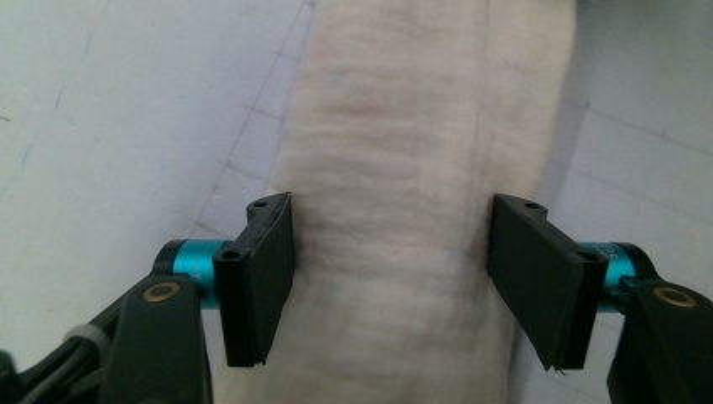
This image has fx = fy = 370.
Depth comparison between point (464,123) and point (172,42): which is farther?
Point (172,42)

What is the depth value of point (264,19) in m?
Approximately 0.118 metres

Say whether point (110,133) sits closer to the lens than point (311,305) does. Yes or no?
No

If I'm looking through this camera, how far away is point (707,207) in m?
Approximately 0.108 metres

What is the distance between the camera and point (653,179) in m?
Approximately 0.109 metres

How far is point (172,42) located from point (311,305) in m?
Approximately 0.095 metres

